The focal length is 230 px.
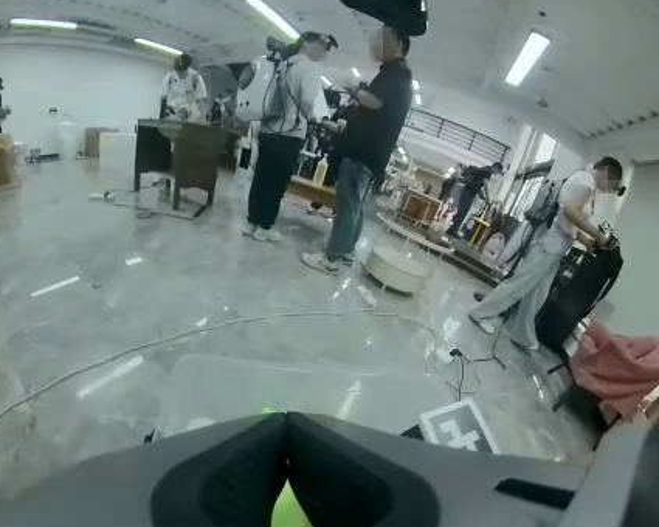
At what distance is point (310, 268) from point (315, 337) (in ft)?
2.34

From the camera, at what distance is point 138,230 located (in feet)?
4.32

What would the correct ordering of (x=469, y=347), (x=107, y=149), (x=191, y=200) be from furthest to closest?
(x=107, y=149)
(x=191, y=200)
(x=469, y=347)

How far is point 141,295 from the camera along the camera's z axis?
2.657 feet

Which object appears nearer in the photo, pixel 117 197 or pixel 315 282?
pixel 315 282

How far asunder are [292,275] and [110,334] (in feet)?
3.44

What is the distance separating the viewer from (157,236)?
52.16 inches

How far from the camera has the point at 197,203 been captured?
7.286 feet

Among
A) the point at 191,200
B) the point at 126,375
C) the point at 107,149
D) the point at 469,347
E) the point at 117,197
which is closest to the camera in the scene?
the point at 126,375

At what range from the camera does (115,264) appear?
0.91 metres

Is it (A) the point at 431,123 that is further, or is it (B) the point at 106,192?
(A) the point at 431,123

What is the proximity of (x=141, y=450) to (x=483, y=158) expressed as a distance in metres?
7.07

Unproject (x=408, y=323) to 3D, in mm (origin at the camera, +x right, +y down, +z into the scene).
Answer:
(501, 361, 1429)

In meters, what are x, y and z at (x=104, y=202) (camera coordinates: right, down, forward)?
(-2.046, -0.663, 1.581)

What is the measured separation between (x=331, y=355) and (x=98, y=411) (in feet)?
2.75

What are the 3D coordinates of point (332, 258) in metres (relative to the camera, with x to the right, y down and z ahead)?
(0.025, -0.043, 1.806)

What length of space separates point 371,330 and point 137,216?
194.4 centimetres

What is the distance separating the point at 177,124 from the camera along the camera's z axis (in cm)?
161.4

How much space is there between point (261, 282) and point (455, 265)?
11.496 ft

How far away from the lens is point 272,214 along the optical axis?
1809mm

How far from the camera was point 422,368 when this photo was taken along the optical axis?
42.06 inches

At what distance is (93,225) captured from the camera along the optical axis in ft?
3.84

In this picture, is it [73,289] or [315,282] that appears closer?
[73,289]
